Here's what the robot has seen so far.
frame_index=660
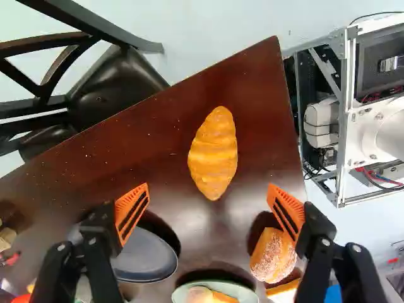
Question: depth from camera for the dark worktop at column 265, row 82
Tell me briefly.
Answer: Its depth is about 17.7 centimetres.

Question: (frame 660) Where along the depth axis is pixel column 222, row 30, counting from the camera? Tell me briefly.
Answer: Its depth is about 71.3 centimetres.

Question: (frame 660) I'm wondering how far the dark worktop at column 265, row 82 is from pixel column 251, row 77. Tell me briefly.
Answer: I'd say 1.7 centimetres.

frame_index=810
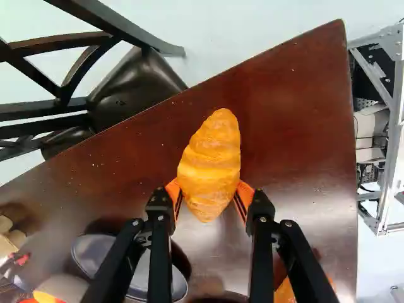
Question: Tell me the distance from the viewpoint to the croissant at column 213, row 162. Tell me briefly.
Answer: The croissant at column 213, row 162 sits about 13.7 centimetres away.

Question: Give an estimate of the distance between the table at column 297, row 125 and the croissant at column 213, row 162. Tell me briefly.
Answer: About 8.8 centimetres.

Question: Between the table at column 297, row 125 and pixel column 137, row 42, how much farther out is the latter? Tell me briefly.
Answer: Roughly 25.0 centimetres farther from the camera.

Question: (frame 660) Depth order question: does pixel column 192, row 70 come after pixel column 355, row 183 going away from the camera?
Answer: No

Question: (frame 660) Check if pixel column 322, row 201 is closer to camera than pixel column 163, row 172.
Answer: No

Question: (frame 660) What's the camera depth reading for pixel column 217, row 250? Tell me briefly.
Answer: About 34.2 centimetres.

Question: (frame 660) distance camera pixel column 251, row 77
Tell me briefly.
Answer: Roughly 17.6 centimetres from the viewpoint.

